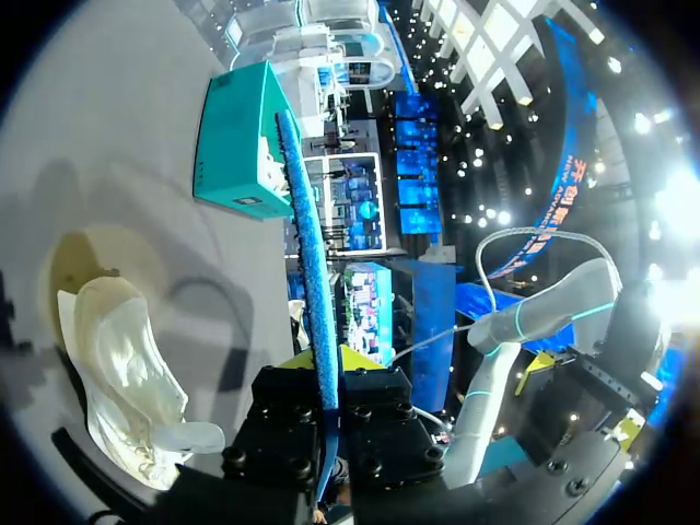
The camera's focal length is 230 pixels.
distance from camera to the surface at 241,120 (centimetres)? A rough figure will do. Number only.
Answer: 34
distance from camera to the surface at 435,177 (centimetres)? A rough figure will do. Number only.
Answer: 610
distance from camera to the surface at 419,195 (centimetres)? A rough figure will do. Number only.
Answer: 618
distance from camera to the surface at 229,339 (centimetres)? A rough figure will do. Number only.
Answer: 46
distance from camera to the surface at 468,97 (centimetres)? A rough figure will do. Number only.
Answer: 402
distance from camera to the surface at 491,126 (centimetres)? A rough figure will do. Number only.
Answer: 365
